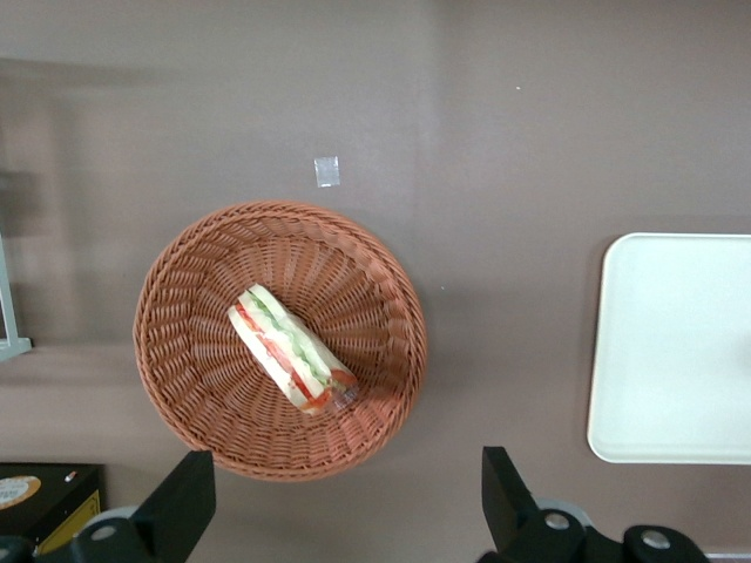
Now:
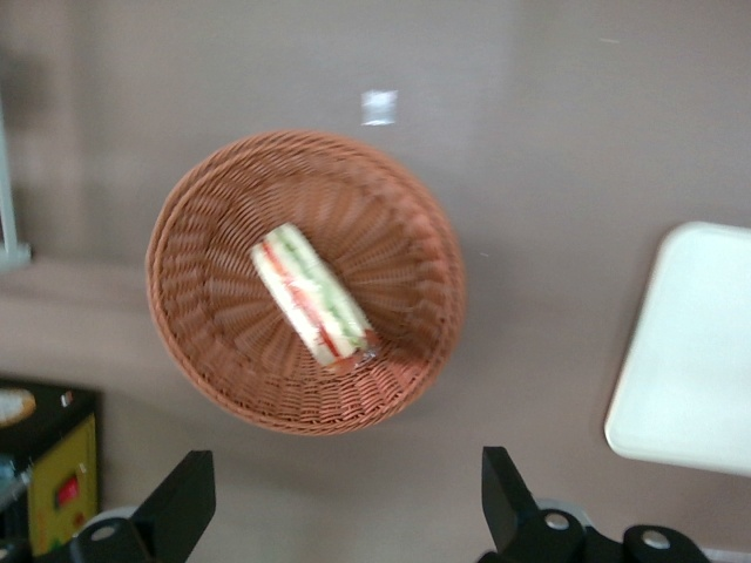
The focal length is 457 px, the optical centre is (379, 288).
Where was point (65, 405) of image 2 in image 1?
[69, 482]
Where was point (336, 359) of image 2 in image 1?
[308, 400]
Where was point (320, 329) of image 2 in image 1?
[292, 373]
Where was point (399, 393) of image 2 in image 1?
[380, 428]
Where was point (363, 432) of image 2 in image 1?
[352, 471]
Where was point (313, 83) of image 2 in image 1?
[267, 159]
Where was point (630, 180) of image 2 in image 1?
[562, 203]
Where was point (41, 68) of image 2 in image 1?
[32, 179]
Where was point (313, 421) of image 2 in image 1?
[304, 466]
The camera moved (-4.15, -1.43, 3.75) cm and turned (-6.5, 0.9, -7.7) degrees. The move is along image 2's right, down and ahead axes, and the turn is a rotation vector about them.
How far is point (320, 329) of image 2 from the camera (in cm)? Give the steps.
Same point in image 1: (292, 373)
Lens distortion: small
Corrected for the turn = (292, 373) rotated by (6.5, -0.9, 7.7) degrees = (279, 308)
Disparity in x = 279 - 320 = -41 px
Pixels from centre = 279 - 379 = -100 px
Depth = (focal length · move right - pixels from centre · move ahead) / disparity = (457 · (-4.15) - (-100) · 3.75) / (-41) = (-1896.55 - (-375)) / (-41) = -1521.55 / (-41) = 37.1 cm
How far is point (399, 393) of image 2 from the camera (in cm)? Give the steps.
Same point in image 1: (380, 428)
Lens distortion: small
Corrected for the turn = (380, 428) rotated by (6.5, -0.9, 7.7) degrees = (358, 372)
Disparity in x = 358 - 399 = -41 px
Pixels from centre = 358 - 379 = -21 px
Depth = (focal length · move right - pixels from centre · move ahead) / disparity = (457 · (-4.15) - (-21) · 3.75) / (-41) = (-1896.55 - (-78.75)) / (-41) = -1817.8 / (-41) = 44.3 cm
